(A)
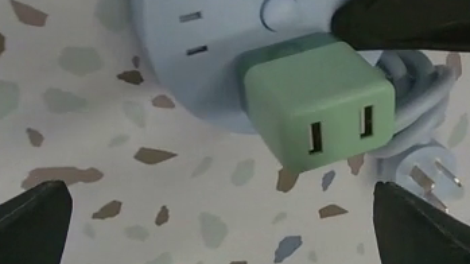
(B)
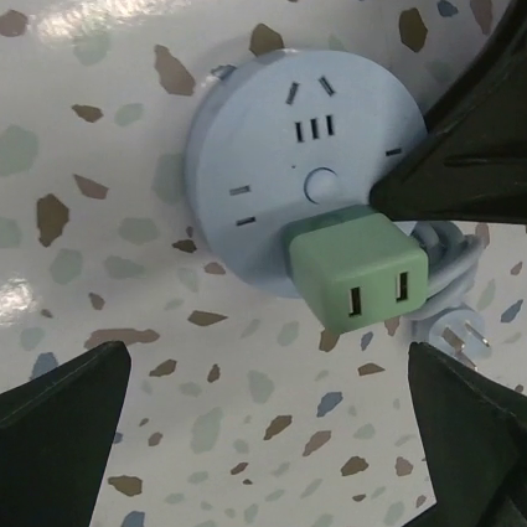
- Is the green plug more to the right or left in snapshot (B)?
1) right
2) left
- 1
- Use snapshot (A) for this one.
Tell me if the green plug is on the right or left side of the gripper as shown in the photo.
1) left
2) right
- 2
